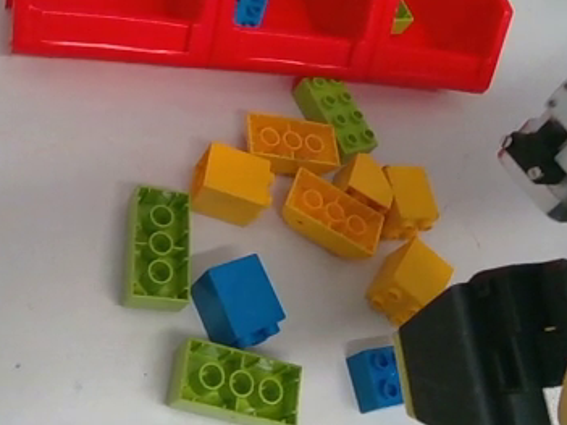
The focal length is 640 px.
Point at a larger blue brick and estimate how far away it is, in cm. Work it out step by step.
Position in the image: (238, 299)
Edge pixels: (219, 265), (256, 344)
Size in pixels = √((256 - 219)² + (344 - 265)²) = 87 px
Actual size ≈ 4.4 cm
Distance = focal length × actual size / size in pixels = 640 × 4.4 / 87 = 32.4 cm
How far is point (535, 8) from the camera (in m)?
0.657
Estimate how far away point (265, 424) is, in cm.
31.4
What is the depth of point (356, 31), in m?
0.450
